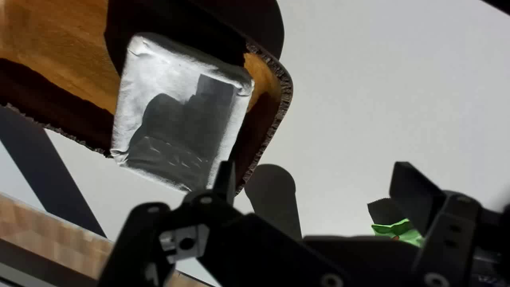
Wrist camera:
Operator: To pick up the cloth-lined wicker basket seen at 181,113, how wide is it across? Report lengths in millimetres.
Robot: Roughly 150 millimetres.
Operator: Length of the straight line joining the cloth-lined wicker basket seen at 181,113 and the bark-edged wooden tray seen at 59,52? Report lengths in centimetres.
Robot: Roughly 20.4 centimetres.
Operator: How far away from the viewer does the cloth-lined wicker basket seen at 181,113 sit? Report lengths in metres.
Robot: Roughly 0.429 metres.
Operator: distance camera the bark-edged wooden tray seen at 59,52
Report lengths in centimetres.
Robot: Roughly 43.4 centimetres.
